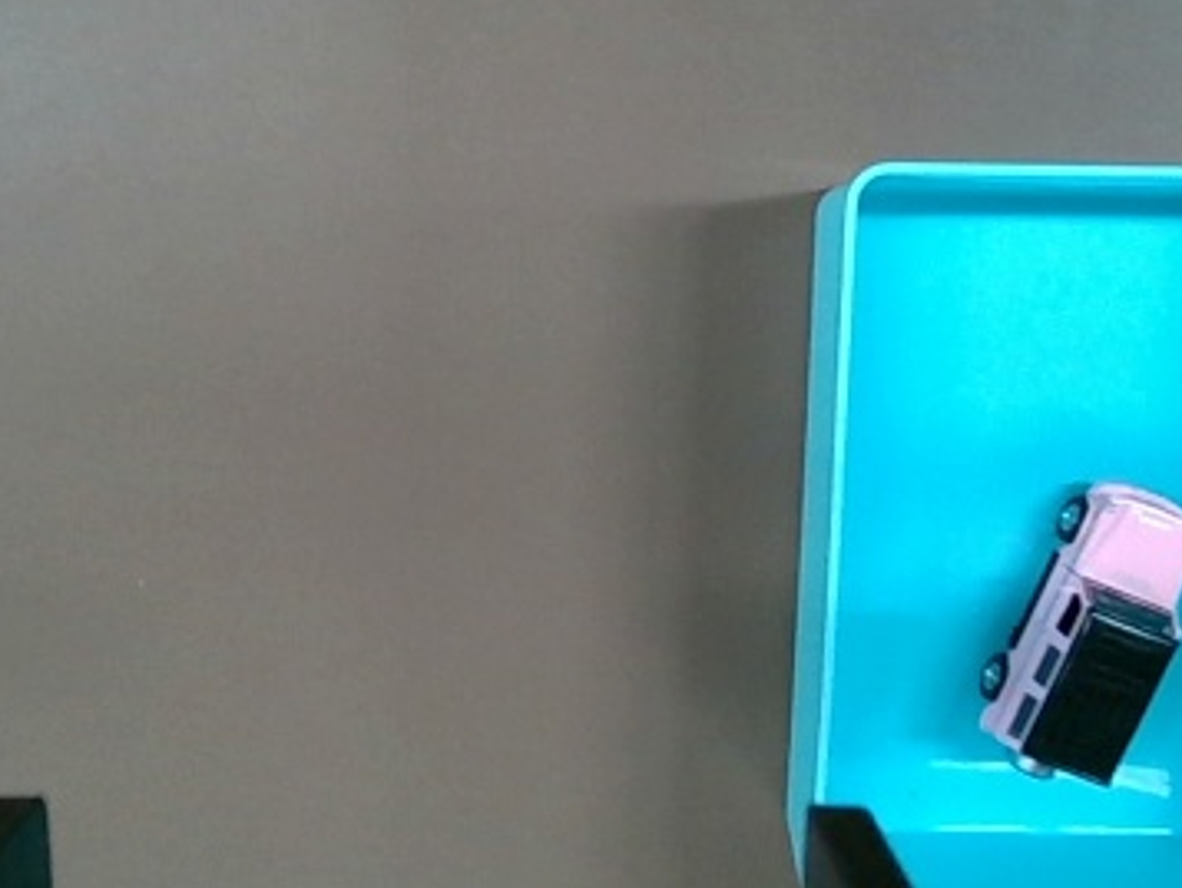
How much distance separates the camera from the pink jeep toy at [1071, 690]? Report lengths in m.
0.503 metres.

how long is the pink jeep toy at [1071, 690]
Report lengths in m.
0.124 metres.

